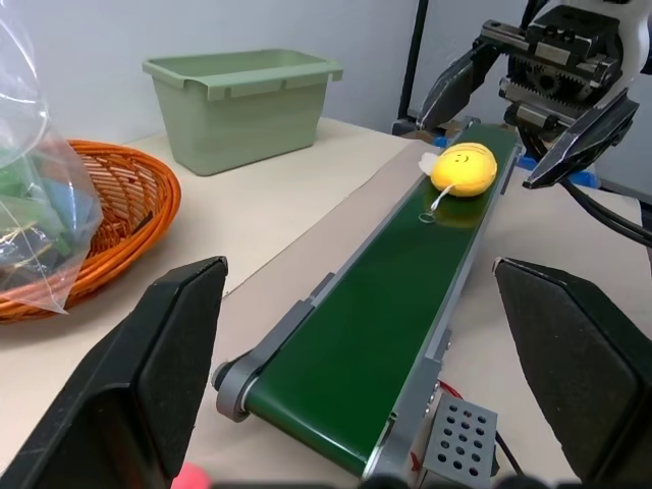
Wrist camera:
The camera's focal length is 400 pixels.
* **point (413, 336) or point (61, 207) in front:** point (413, 336)
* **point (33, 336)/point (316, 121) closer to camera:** point (33, 336)
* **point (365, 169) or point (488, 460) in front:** point (488, 460)
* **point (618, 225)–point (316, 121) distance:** 520 mm
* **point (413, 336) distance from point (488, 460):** 85 mm
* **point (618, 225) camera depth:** 286 mm
